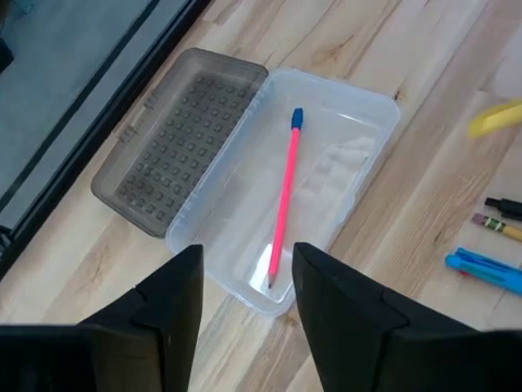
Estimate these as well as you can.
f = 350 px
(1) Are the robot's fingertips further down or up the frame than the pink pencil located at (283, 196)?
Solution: down
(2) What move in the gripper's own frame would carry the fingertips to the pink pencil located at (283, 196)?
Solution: 5.1 cm to the right, then 5.7 cm down, then 22.0 cm forward
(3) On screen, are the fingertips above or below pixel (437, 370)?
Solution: above
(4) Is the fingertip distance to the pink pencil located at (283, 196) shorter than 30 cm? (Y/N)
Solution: Y
